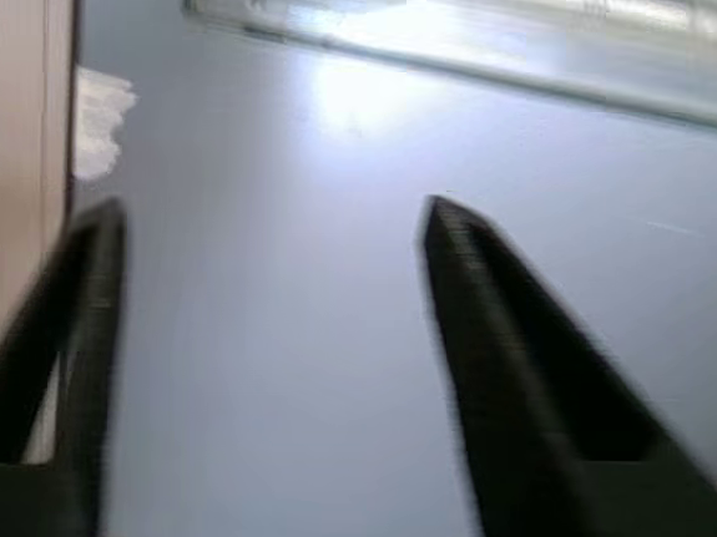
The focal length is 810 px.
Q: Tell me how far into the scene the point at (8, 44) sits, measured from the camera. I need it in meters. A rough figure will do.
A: around 0.59 meters
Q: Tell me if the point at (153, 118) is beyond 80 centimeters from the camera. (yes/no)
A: no
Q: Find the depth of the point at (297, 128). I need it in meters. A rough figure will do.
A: around 0.54 meters
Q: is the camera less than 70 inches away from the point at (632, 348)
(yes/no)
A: yes
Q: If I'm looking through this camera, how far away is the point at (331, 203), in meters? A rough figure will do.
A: around 0.59 meters
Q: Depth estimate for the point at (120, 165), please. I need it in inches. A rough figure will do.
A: around 22 inches
